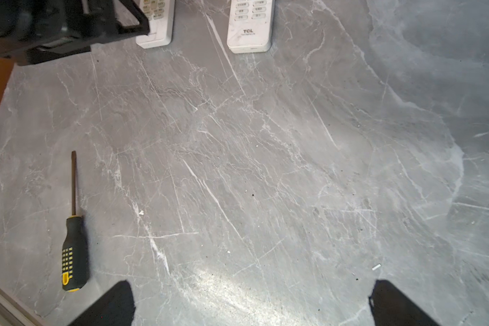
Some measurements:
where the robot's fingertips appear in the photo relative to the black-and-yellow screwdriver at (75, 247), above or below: below
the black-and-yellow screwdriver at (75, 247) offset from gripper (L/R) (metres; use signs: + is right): -0.241
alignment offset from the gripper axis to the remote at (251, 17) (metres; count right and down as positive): +0.004, -0.094
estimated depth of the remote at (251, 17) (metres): 0.305
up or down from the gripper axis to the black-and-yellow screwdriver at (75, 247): down
